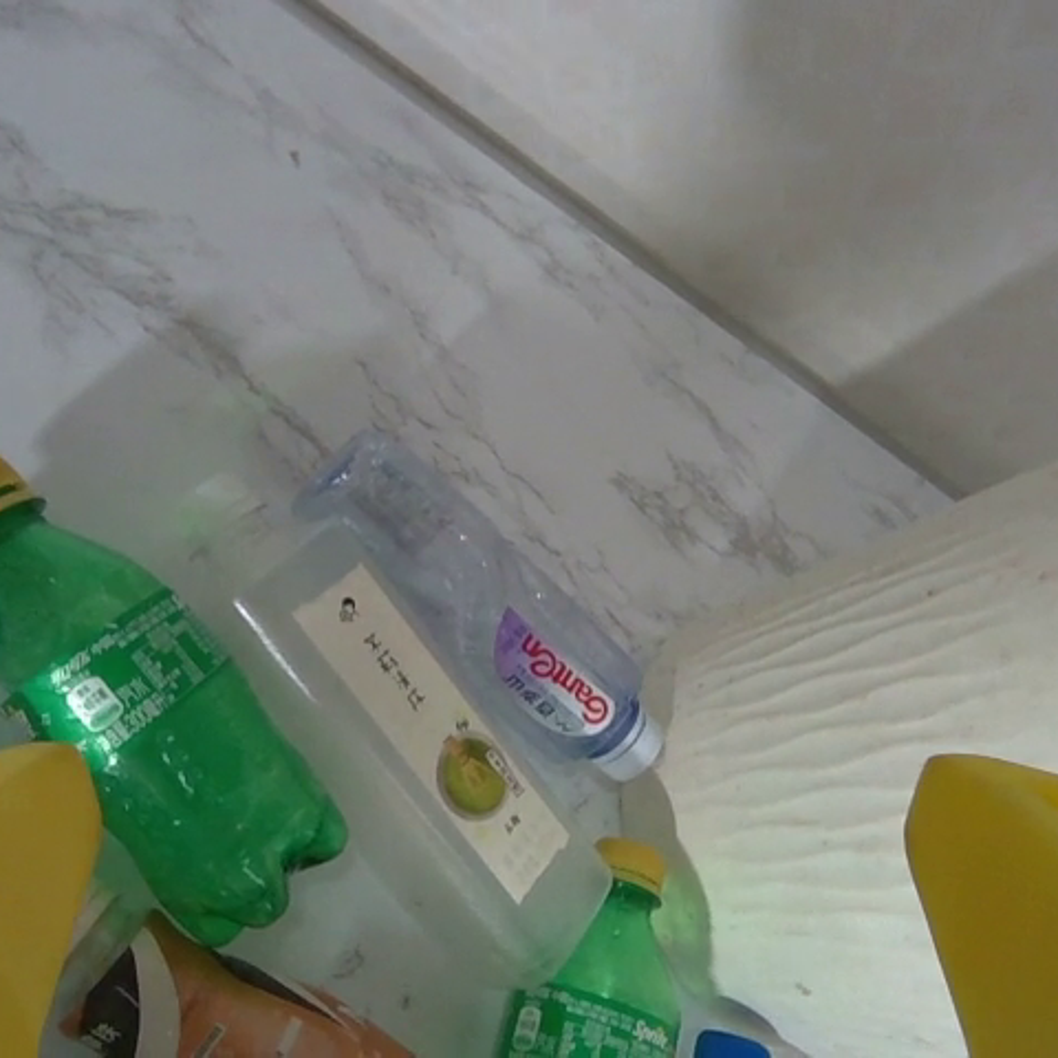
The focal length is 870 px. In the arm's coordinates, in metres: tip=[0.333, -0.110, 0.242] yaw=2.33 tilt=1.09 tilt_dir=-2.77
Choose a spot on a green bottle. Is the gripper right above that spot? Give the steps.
Green bottle: at (111, 666)
Going straight down, the gripper lands at: (66, 878)
Offset right in the picture ≈ -0.011 m (measured parallel to the ground, though from here the point appears right of the landing spot)
Offset up in the picture ≈ 0.051 m
Picture right, in the arm's axes = (cos(yaw), sin(yaw)) = (cos(2.33), sin(2.33)) = (-0.688, 0.725)
Picture up, in the arm's axes = (-sin(yaw), cos(yaw)) = (-0.725, -0.688)
Move = offset right × picture right + offset up × picture up = -0.011 × (-0.688, 0.725) + 0.051 × (-0.725, -0.688) = (-0.029, -0.043) m
New position = tip + move = (0.333, -0.110) + (-0.029, -0.043) = (0.304, -0.153) m
Length of the move = √((-0.029)² + (-0.043)²) = 0.052 m
Lined up (within 0.02 m)? 0.052 ≥ 0.02, so no
